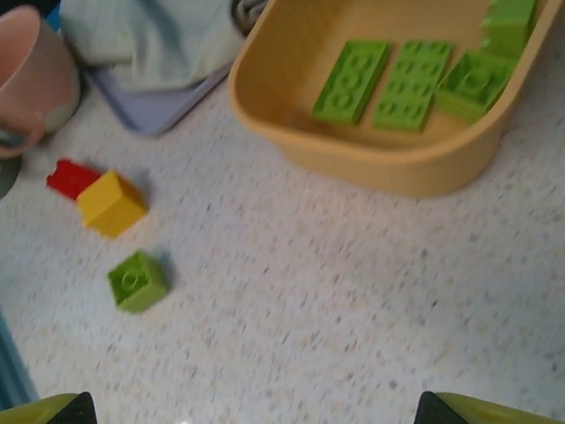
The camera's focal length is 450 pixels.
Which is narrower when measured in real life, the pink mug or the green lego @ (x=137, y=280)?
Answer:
green lego
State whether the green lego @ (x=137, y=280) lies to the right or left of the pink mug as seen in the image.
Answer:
right
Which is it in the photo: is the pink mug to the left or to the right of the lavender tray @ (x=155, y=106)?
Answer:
left
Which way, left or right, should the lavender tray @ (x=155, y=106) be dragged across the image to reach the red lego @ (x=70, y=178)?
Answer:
left
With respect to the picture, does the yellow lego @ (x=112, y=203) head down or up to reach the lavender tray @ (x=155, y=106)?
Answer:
up
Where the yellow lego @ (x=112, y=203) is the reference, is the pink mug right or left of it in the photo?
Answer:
left
